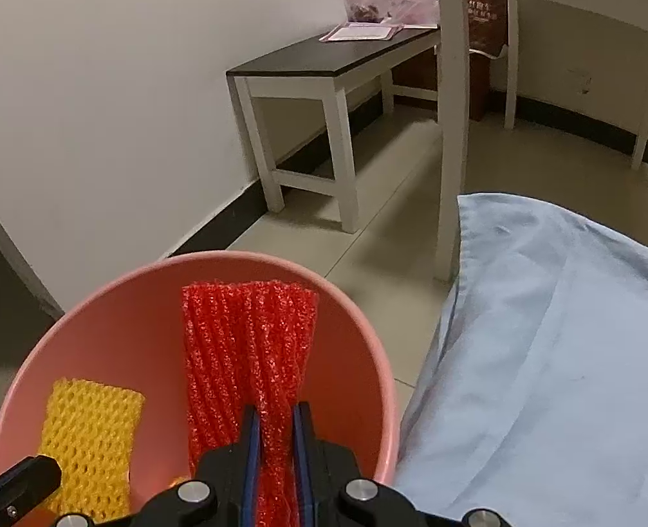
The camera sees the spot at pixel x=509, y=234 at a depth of 10in.
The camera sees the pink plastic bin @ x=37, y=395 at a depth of 7in.
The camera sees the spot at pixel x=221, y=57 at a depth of 34in.
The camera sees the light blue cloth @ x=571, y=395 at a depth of 7in.
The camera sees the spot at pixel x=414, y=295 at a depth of 35in.
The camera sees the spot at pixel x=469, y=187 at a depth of 47in.
